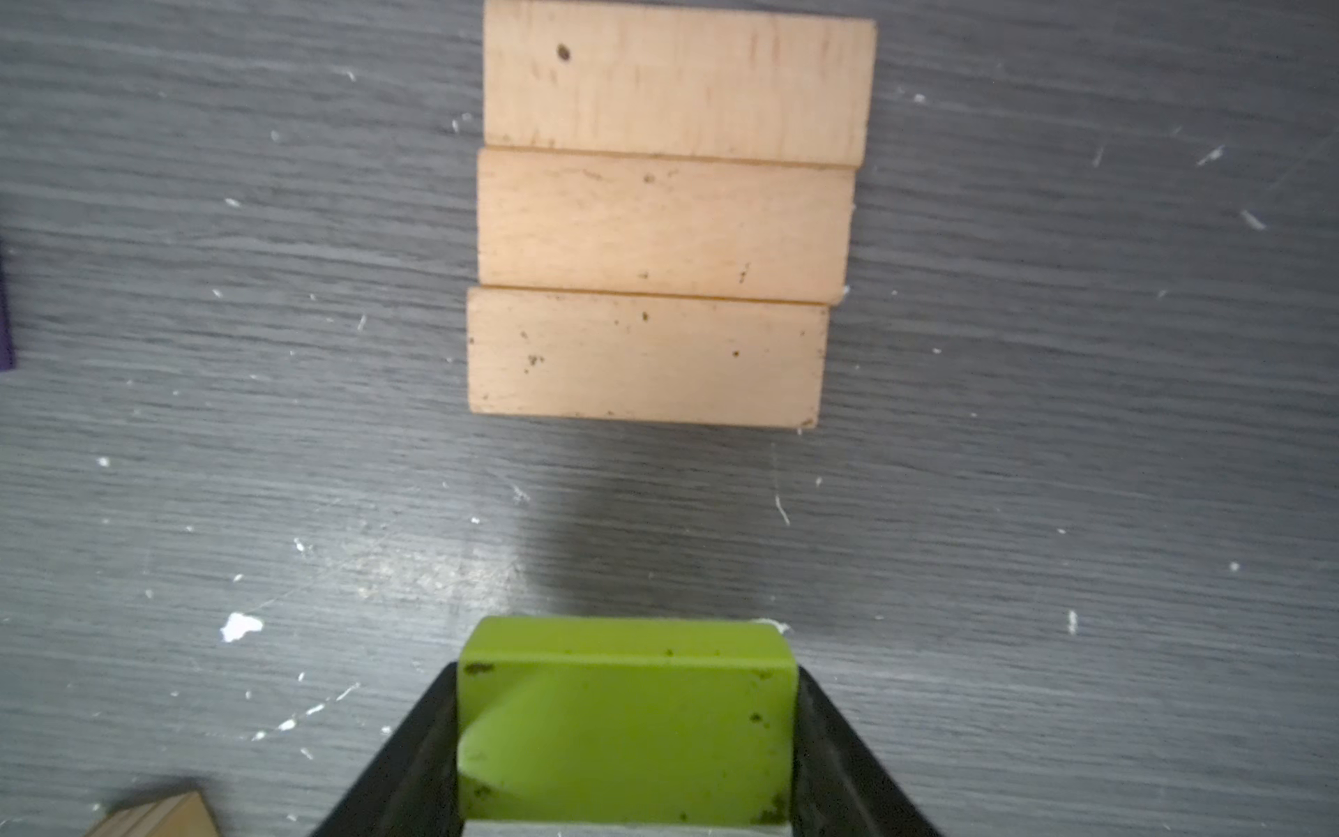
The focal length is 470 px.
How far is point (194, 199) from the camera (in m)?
0.105
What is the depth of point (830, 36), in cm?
8.9
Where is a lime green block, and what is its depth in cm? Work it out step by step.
Pixel: (625, 719)
Edge pixels: (458, 716), (792, 725)
Span in the image = √((792 − 458)² + (725 − 716)²) = 334 px
Actual span ≈ 5.8 cm
Distance from the camera = focal length × actual span ÷ span in the image = 470 × 5.8 ÷ 334 = 8.2 cm
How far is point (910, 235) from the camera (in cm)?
10.7
